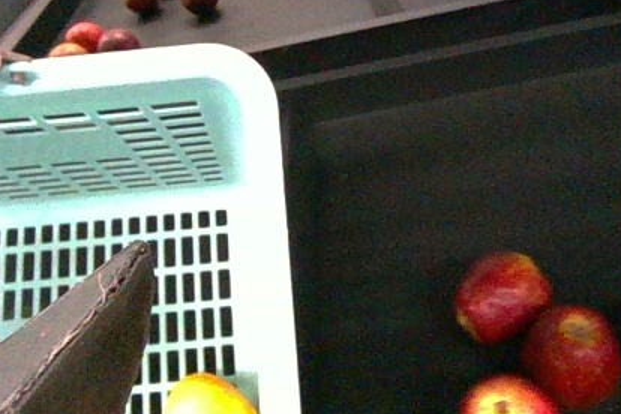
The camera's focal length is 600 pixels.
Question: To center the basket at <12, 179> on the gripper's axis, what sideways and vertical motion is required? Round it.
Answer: Left 24 centimeters, then down 16 centimeters

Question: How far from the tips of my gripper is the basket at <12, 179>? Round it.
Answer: About 39 centimeters

